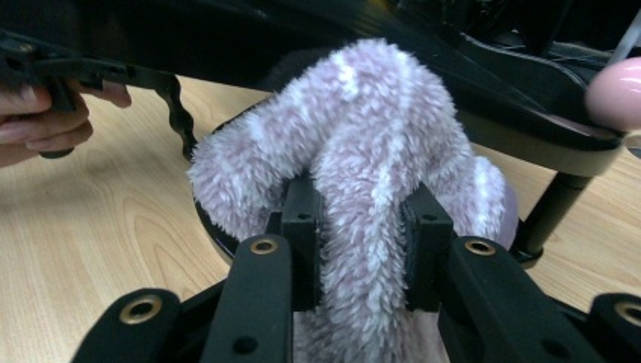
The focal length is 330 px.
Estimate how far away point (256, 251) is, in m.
0.069
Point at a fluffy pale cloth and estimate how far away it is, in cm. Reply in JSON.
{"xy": [357, 124], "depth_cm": 9.1}
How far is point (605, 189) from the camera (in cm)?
27.5
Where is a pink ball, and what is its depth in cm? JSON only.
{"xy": [613, 94], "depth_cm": 14.0}
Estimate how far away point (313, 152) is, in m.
0.095
